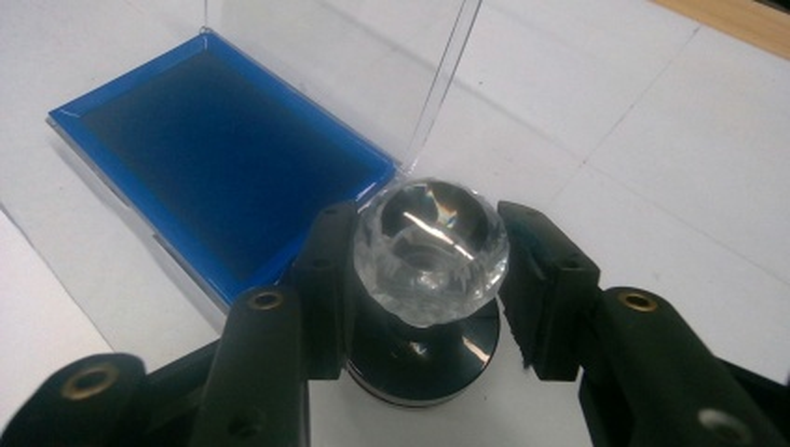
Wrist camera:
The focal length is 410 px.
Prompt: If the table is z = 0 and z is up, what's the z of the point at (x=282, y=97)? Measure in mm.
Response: 15 mm

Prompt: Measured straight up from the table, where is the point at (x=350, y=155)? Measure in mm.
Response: 15 mm

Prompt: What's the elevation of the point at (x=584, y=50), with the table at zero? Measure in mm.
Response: 0 mm

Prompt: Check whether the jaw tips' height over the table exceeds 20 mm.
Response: yep

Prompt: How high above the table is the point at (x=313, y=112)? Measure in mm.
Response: 16 mm

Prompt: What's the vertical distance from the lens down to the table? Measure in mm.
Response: 146 mm

